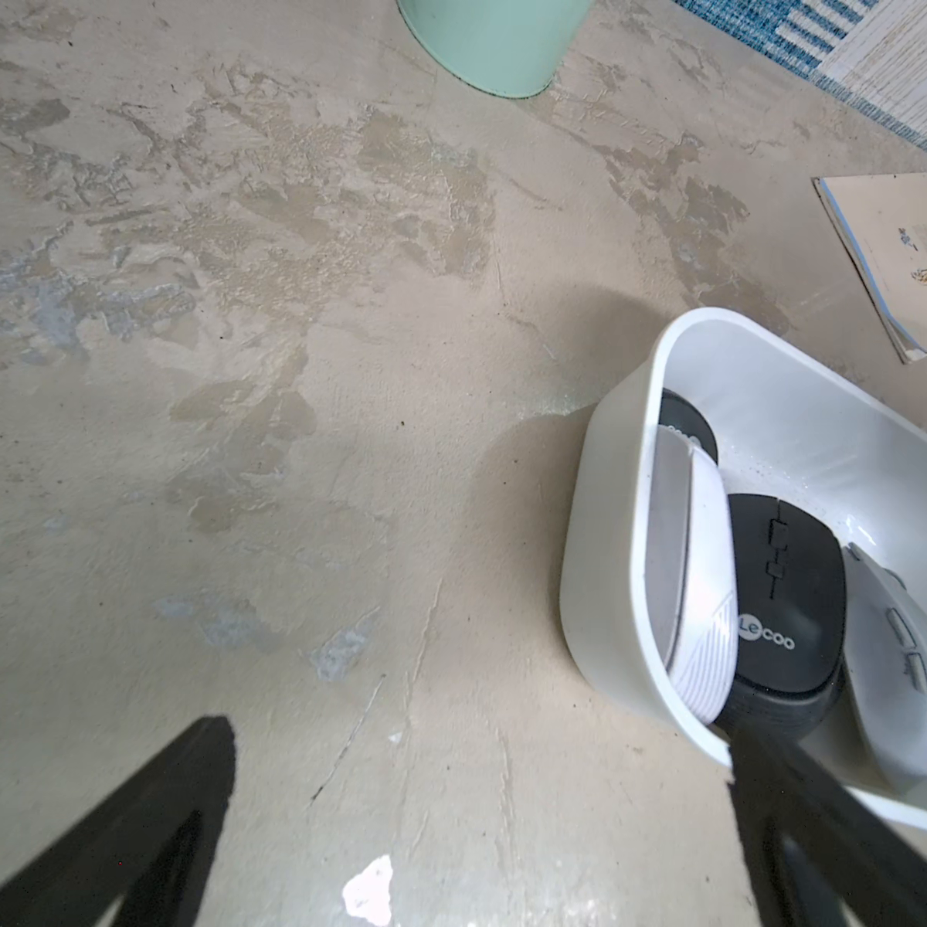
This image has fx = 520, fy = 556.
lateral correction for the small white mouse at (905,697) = right
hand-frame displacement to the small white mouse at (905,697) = 0.187 m to the right, 0.109 m down and 0.097 m forward
